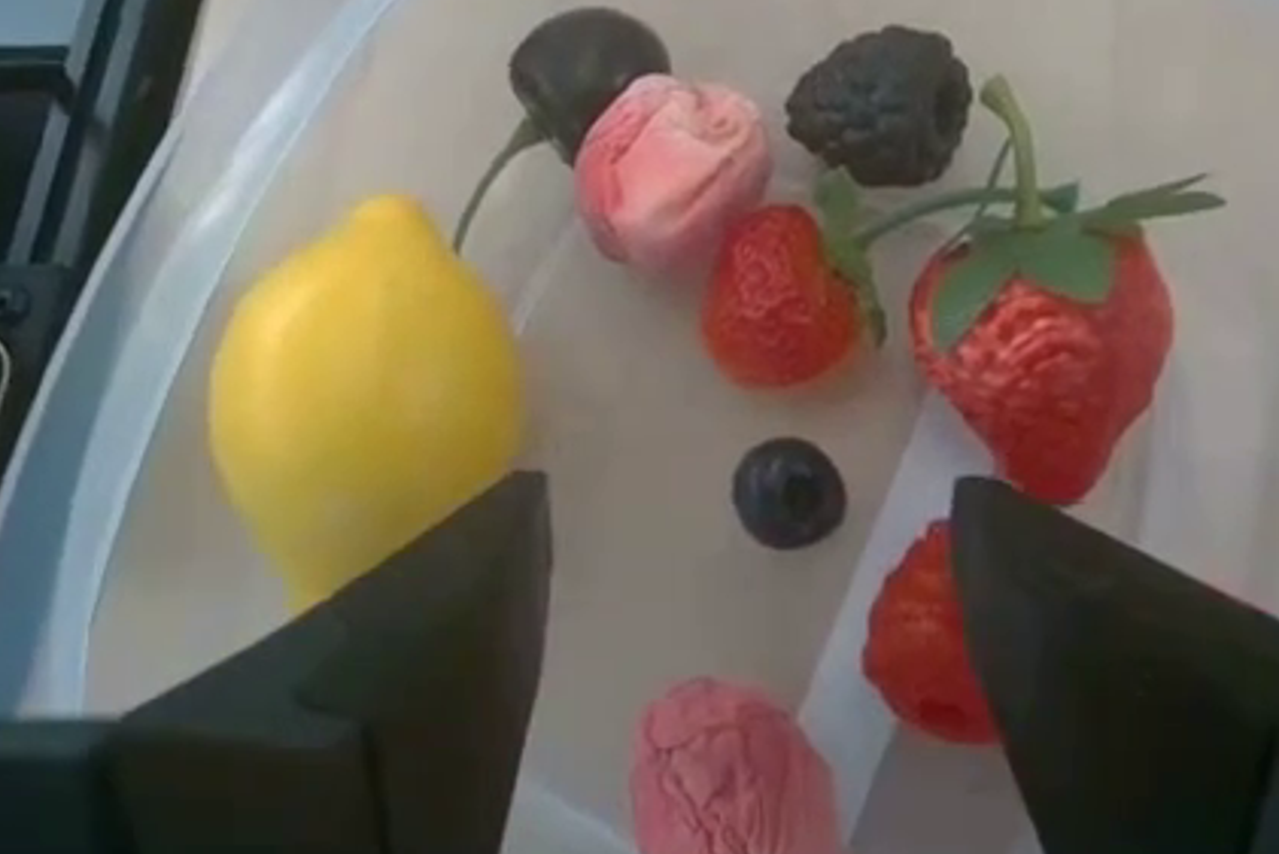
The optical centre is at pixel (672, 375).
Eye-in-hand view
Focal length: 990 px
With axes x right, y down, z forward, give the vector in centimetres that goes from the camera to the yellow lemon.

[-4.0, -0.1, 13.0]

